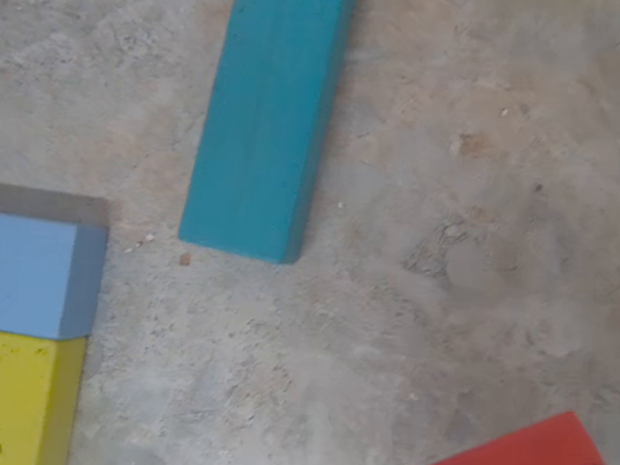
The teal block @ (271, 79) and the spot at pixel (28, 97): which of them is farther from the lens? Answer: The spot at pixel (28, 97) is the more distant one.
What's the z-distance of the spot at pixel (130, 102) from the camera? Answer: 18.8 centimetres or so.
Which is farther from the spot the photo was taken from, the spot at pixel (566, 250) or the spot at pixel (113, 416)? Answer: The spot at pixel (113, 416), I'd say.
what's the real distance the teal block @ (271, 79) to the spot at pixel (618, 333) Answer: Just about 11.4 centimetres.
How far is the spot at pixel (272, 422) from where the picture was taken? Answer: Somewhere near 17.4 centimetres.
